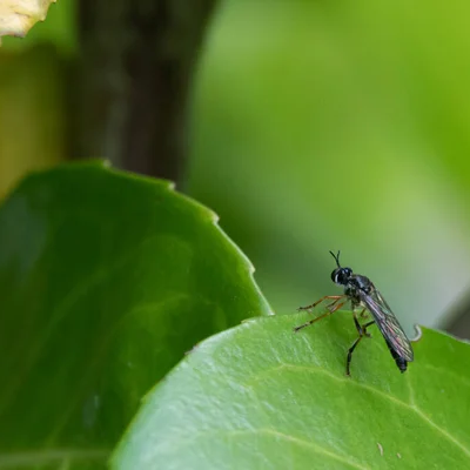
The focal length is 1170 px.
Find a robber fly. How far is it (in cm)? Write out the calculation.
Position in the image: (369, 303)
Edges: (329, 252), (411, 360)
Size in pixels = √((411 - 329)² + (360 - 252)²) = 136 px
Real size ≈ 1.2 cm
Distance = focal length · real size / size in pixels = 1170 · 1.2 / 136 = 10.3 cm
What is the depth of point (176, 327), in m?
0.081
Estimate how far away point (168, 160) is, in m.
0.123
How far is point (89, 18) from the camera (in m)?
0.117
